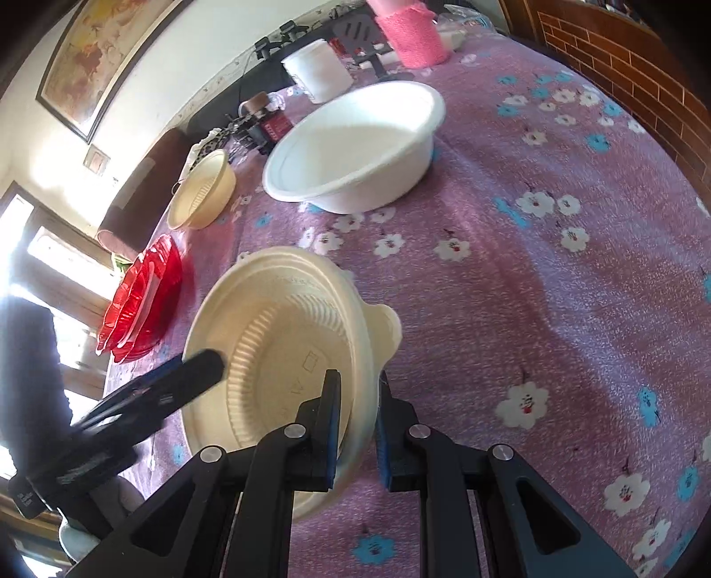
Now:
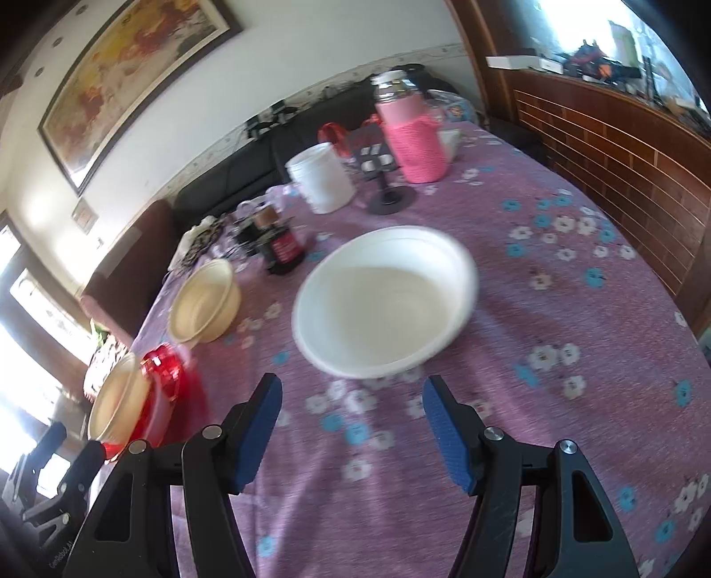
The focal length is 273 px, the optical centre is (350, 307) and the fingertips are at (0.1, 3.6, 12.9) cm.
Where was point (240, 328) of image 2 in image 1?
[232, 207]
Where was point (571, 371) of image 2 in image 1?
[570, 222]
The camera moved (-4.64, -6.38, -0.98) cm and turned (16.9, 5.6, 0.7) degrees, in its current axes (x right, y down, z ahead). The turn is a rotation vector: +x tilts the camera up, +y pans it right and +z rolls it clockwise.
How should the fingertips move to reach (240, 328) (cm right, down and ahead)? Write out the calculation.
Match in image 1: (232, 207)
Lens distortion: too large to triangulate
Estimated depth ~ 34.9 cm
Right of the camera ~ -15.0 cm
Down from the camera ~ 2.9 cm
Offset = (right, down, depth) - fingertips = (-15.0, 2.9, 34.9) - (0.1, 3.6, 12.9) = (-15.1, -0.7, 22.0) cm
If I closed now, would that point be between the fingertips? no
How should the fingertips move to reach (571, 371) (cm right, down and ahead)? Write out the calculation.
Match in image 1: (570, 222)
Lens distortion: too large to triangulate
Estimated depth ~ 15.3 cm
Right of the camera ~ 16.8 cm
Down from the camera ~ 4.9 cm
Offset = (right, down, depth) - fingertips = (16.8, 4.9, 15.3) - (0.1, 3.6, 12.9) = (16.7, 1.3, 2.4) cm
If I closed now, would that point be between the fingertips? no
